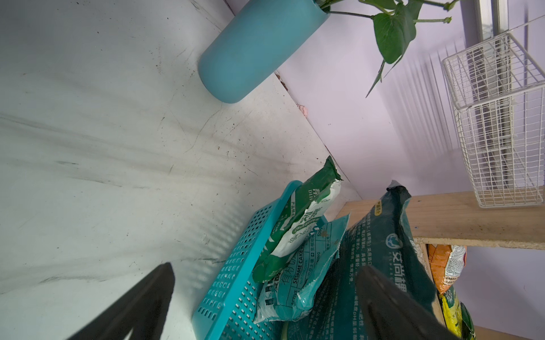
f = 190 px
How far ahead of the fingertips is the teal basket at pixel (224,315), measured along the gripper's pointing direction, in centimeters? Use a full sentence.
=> The remaining forward travel before the fingers are even with the teal basket at pixel (224,315) is 4.4 cm.
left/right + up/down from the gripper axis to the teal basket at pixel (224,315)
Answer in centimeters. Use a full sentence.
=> The in-plane displacement from the gripper axis to the teal basket at pixel (224,315) amounts to 4.3 cm left and 11.8 cm down.
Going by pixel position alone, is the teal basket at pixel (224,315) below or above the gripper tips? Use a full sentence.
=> In the image, the teal basket at pixel (224,315) is below the gripper tips.
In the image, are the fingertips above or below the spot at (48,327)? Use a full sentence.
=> The fingertips appear above the spot at (48,327) in the image.
